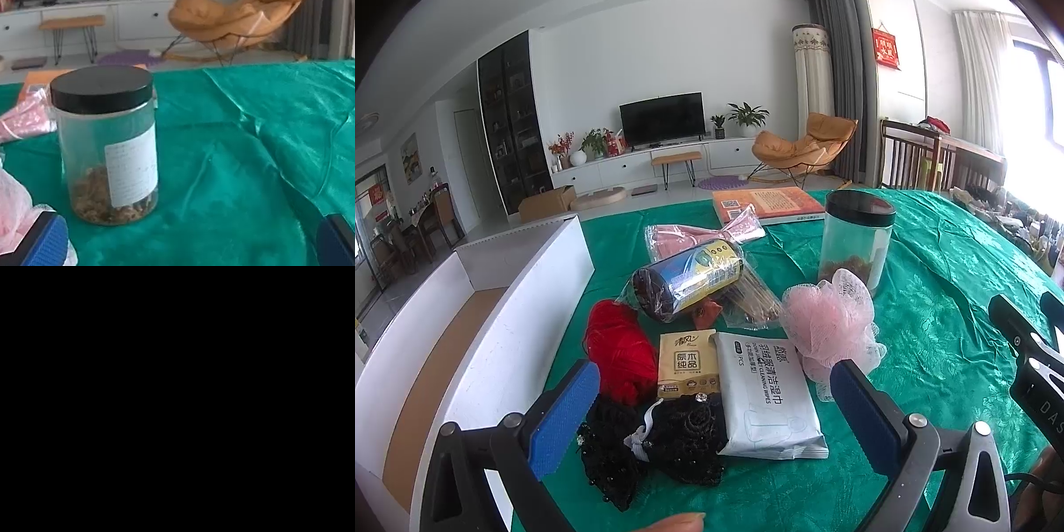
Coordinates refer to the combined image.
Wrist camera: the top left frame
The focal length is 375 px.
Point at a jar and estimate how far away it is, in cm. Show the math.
Position in the image: (106, 145)
Edges: (59, 146), (156, 143)
Size in the image = sqrt((156 - 59)^2 + (146 - 143)^2) = 97 px
True size ≈ 7.8 cm
Distance from the camera = focal length * true size / size in the image = 375 * 7.8 / 97 = 30.2 cm
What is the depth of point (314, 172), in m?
0.368
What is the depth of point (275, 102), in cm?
54.8
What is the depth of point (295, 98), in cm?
56.6
